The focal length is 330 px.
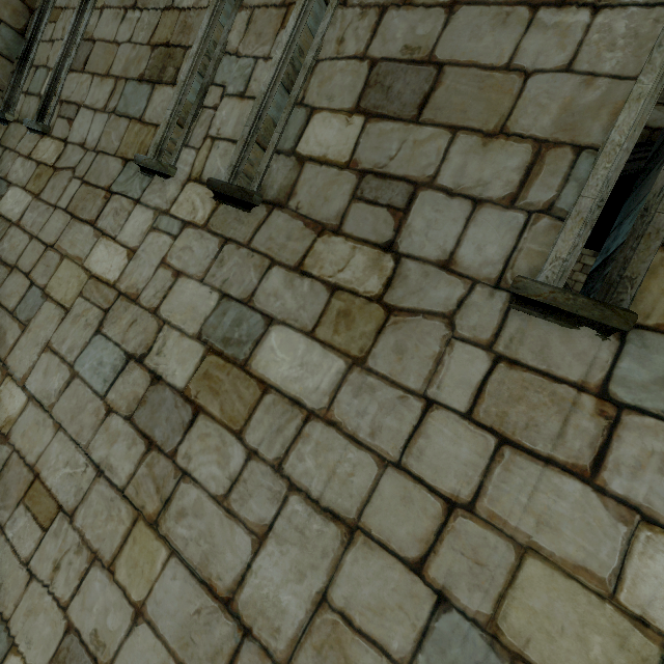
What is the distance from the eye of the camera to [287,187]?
229 cm

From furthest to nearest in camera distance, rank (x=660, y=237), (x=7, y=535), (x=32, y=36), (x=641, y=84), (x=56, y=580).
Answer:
1. (x=32, y=36)
2. (x=7, y=535)
3. (x=56, y=580)
4. (x=641, y=84)
5. (x=660, y=237)

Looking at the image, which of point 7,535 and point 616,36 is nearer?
point 616,36

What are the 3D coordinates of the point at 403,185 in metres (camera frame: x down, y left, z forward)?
(-0.86, -0.42, 1.95)

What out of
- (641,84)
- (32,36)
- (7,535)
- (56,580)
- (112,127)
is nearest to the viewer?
(641,84)

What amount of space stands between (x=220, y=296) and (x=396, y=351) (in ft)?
4.16

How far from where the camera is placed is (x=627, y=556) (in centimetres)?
126

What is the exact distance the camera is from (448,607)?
139 centimetres

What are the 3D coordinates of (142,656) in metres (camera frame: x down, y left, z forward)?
(1.70, 0.99, 1.74)

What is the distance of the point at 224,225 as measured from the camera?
7.95ft

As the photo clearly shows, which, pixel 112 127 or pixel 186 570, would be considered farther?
pixel 112 127

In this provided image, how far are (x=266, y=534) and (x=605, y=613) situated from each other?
144 cm

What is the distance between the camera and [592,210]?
5.11 ft

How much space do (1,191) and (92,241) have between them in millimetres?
1907

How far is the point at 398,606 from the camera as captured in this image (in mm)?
1444

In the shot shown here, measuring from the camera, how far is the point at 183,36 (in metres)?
2.96

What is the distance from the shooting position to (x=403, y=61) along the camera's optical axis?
2.05 metres

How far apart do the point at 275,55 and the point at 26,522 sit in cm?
373

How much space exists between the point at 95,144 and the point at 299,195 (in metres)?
2.56

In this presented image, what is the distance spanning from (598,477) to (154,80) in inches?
170

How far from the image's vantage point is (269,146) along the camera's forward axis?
2.38 m

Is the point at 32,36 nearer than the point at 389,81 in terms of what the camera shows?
No

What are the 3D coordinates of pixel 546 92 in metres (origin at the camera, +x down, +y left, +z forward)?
(-1.22, -1.10, 1.70)
